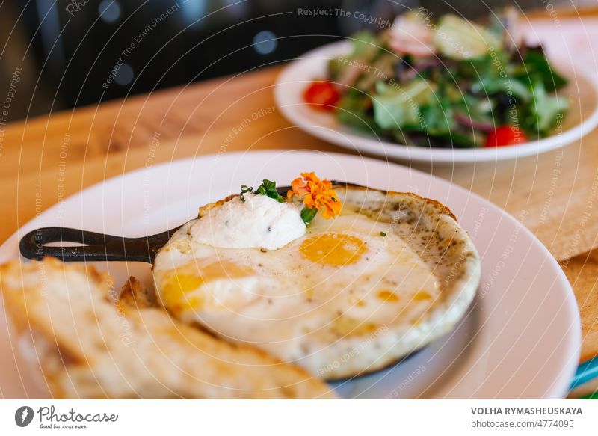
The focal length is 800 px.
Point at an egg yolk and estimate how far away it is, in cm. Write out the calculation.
Pixel: (194, 280)
Endpoints: (162, 296), (248, 267)
Span in pixels = √((248 − 162)² + (296 − 267)²) = 91 px
True span ≈ 4.1 cm
Distance = focal length × true span / span in pixels = 800 × 4.1 / 91 = 36.0 cm
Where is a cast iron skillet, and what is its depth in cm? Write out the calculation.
Pixel: (126, 253)
Endpoints: (31, 232), (422, 348)
Span in pixels = √((422 − 31)² + (348 − 232)²) = 408 px
True span ≈ 20.2 cm
Distance = focal length × true span / span in pixels = 800 × 20.2 / 408 = 39.6 cm
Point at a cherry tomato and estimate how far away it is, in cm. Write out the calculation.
Pixel: (506, 136)
Endpoints: (486, 138), (525, 134)
Span in pixels = √((525 − 486)² + (138 − 134)²) = 39 px
True span ≈ 2.9 cm
Distance = focal length × true span / span in pixels = 800 × 2.9 / 39 = 59.5 cm
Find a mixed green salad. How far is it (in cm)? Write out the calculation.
Pixel: (445, 83)
Endpoints: (315, 81), (563, 85)
Span in pixels = √((563 − 315)² + (85 − 81)²) = 248 px
True span ≈ 19.8 cm
Distance = focal length × true span / span in pixels = 800 × 19.8 / 248 = 63.9 cm
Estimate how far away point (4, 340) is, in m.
0.368
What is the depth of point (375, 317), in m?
0.347
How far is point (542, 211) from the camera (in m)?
0.473
